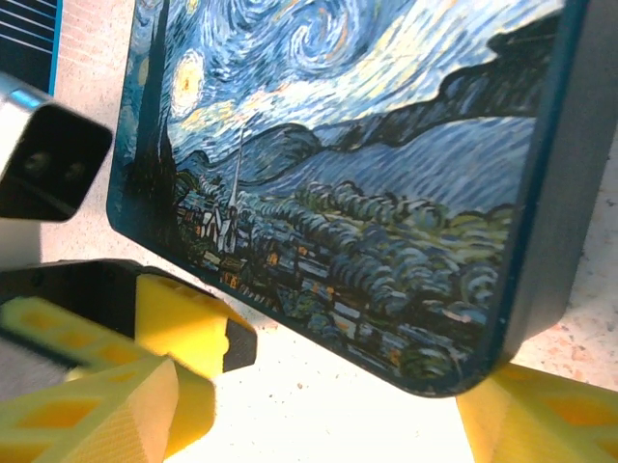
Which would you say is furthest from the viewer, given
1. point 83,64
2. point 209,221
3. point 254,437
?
point 83,64

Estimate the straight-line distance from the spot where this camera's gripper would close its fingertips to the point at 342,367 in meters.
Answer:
0.08

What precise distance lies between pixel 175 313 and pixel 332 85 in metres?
0.12

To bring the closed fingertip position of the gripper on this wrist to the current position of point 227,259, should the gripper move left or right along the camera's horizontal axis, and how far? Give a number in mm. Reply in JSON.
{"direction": "left", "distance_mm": 26}

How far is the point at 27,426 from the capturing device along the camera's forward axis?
0.210ft

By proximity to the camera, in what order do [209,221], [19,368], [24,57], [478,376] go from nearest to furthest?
[478,376]
[19,368]
[209,221]
[24,57]

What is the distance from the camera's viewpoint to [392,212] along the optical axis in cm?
7.5

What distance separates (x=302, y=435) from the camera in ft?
0.60

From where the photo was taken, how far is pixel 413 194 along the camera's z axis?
0.237 feet

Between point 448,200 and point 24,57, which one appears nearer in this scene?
point 448,200

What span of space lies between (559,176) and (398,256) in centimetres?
3.1

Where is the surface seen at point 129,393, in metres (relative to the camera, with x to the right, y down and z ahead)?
(-0.035, 0.031, 0.073)

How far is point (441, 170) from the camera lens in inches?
2.70

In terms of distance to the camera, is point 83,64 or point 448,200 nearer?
point 448,200

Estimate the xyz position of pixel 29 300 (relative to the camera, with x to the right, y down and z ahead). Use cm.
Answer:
(-8.3, 1.9, 11.0)

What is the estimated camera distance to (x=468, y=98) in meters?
0.07

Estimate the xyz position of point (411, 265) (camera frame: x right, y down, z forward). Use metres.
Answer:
(0.019, 0.006, 0.073)

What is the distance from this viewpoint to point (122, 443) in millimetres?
69

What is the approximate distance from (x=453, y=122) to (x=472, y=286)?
29mm

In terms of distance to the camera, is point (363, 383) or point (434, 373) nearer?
point (434, 373)

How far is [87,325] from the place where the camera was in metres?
0.11

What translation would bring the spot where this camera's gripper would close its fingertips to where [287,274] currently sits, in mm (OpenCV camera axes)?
(-7, -25, 2)

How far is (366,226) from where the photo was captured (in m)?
0.08

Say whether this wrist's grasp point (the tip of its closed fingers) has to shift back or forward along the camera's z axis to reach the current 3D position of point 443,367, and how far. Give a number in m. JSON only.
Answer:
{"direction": "back", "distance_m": 0.025}

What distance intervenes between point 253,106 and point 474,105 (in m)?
0.06

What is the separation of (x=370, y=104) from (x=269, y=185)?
0.03 metres
